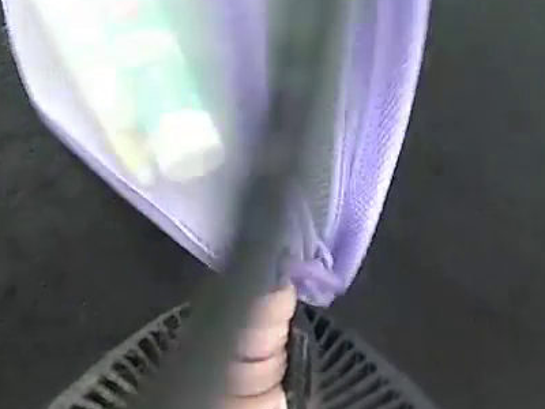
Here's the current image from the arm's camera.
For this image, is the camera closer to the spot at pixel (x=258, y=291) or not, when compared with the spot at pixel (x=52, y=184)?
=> Yes
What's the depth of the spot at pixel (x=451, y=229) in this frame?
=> Around 29.4 centimetres
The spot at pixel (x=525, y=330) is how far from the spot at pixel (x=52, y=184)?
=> Around 22.6 centimetres
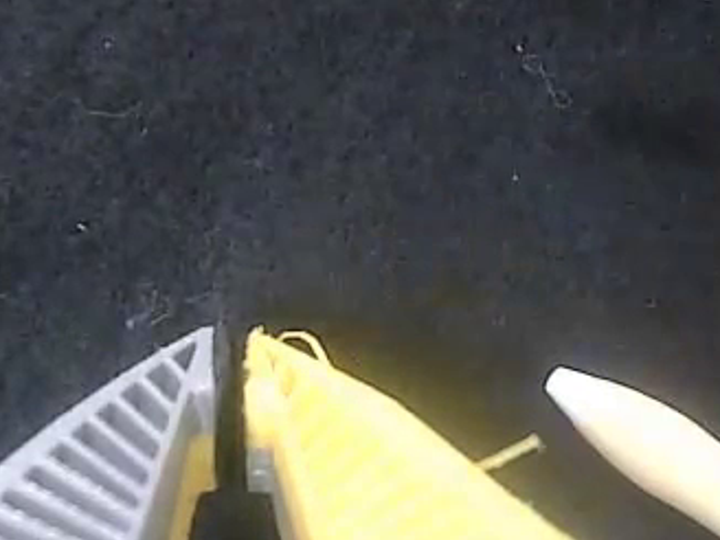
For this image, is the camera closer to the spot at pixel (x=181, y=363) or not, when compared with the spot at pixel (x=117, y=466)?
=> No
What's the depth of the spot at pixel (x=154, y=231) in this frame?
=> Around 13.2 centimetres
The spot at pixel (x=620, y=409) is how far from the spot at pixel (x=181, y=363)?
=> Around 5.6 centimetres
